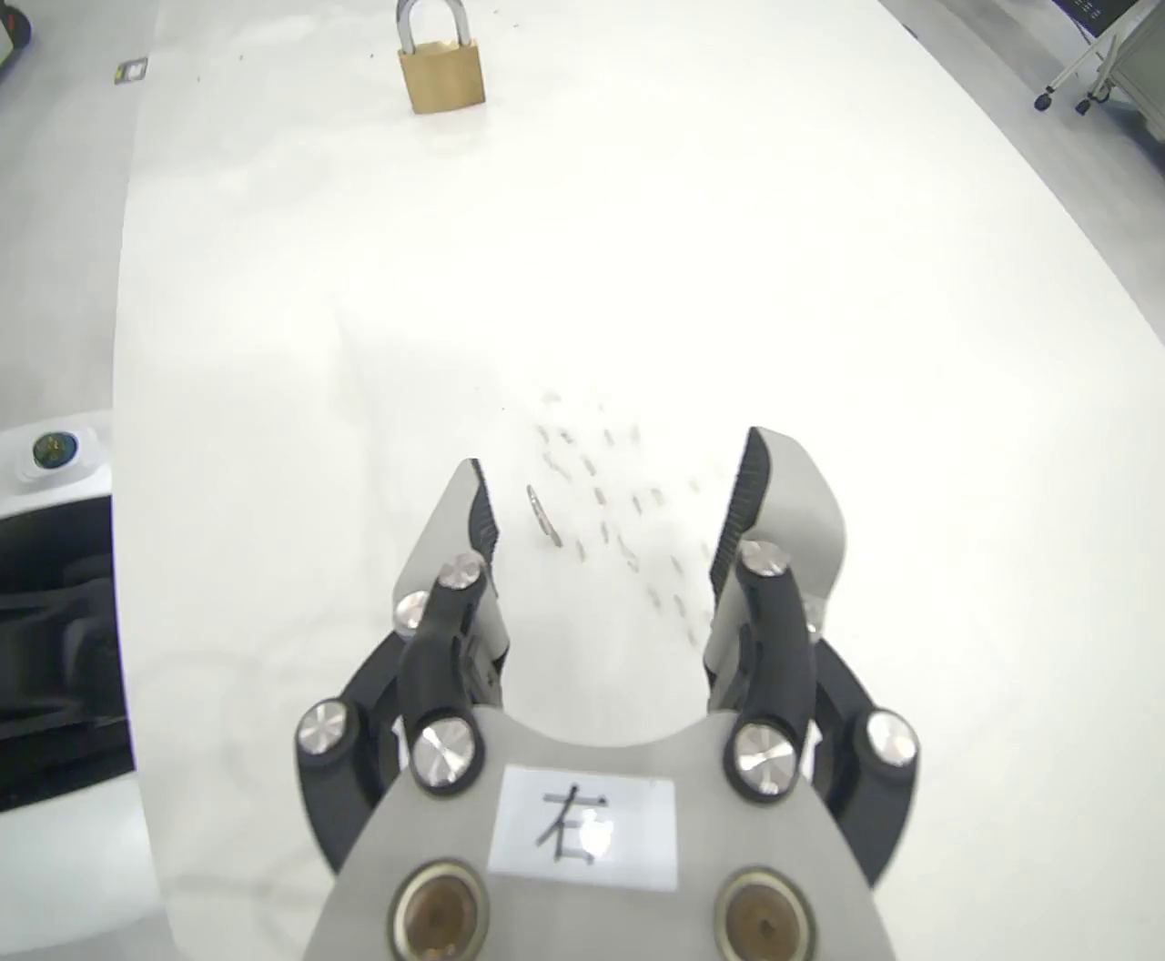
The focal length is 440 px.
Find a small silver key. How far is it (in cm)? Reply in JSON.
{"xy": [541, 513], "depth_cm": 17.9}
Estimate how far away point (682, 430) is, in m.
0.20
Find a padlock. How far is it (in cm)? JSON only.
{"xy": [441, 65], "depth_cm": 23.4}
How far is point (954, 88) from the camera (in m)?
0.32
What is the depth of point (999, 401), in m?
0.22
